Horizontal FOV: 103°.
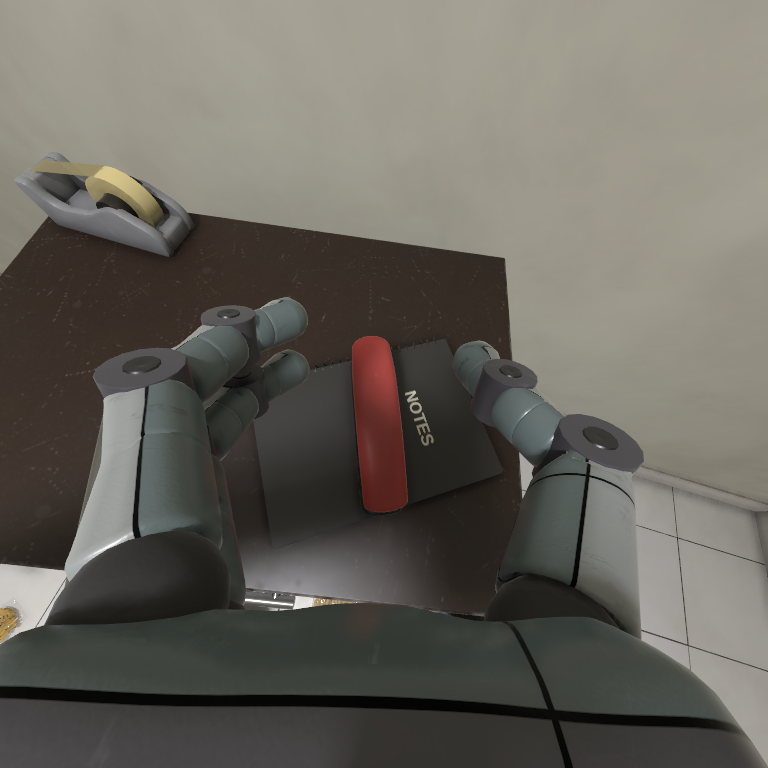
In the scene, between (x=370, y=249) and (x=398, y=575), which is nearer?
(x=398, y=575)

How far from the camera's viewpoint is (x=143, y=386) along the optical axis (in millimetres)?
64

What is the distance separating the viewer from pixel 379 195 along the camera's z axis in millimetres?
442

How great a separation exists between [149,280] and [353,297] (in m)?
0.23

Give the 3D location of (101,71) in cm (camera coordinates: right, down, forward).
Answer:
(-37.2, -41.1, 39.9)

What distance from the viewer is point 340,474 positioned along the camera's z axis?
0.27 metres

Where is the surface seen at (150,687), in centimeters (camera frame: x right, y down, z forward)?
(-1.9, 2.5, 2.5)

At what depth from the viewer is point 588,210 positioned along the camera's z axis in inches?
15.02

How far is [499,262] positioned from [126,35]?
0.52 metres

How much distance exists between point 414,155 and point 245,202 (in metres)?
0.31

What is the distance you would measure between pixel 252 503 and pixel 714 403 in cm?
89.6

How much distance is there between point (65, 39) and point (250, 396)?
0.62 metres

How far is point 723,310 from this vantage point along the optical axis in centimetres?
44.9

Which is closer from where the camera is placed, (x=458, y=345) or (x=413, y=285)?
(x=458, y=345)

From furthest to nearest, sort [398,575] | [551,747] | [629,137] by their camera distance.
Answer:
[629,137]
[398,575]
[551,747]

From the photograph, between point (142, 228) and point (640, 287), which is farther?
point (640, 287)

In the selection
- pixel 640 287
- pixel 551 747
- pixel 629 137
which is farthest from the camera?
pixel 640 287

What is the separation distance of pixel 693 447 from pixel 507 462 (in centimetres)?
90.0

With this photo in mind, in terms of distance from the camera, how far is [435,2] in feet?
0.88

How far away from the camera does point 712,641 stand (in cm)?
91.9

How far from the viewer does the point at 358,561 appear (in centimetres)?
25.4

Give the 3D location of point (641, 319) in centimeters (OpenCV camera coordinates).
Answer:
(42.8, -10.7, 50.4)

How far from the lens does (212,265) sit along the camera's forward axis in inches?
14.31
